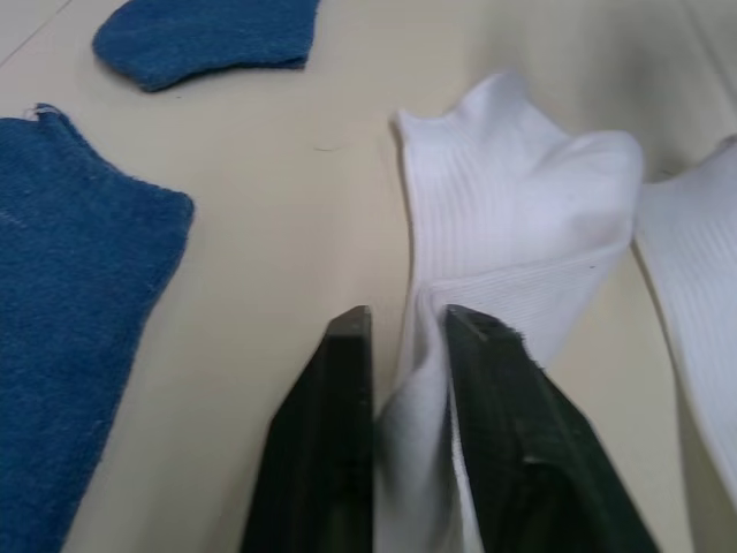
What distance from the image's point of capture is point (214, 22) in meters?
0.218

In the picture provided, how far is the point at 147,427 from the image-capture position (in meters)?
0.126

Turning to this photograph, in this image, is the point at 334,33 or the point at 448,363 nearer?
the point at 448,363

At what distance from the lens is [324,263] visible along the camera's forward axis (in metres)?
0.159

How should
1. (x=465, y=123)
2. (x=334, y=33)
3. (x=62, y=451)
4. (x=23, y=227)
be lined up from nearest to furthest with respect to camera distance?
1. (x=62, y=451)
2. (x=23, y=227)
3. (x=465, y=123)
4. (x=334, y=33)

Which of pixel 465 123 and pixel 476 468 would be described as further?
pixel 465 123

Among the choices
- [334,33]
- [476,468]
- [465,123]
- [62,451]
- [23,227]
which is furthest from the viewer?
[334,33]

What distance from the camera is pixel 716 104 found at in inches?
9.17

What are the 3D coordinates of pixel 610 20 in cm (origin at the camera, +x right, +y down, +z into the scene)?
(14.8, -15.6, 27.3)

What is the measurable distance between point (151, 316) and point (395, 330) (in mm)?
78

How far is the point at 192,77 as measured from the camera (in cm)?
20.8

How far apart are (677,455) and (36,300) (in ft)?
0.630

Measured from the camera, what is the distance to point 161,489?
0.386 ft

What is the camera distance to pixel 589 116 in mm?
216

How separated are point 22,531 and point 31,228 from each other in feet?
0.295

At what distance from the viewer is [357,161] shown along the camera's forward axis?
187mm

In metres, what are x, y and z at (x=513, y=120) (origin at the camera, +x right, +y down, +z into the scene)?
(0.060, -0.064, 0.187)

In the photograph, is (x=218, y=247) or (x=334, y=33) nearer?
(x=218, y=247)

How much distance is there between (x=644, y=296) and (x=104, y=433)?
175 mm

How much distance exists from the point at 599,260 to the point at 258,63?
0.170 m

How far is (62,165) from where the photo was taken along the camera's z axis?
157mm

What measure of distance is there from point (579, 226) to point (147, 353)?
0.475 feet

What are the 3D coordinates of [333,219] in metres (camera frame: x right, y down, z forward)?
(-0.013, -0.021, 0.170)
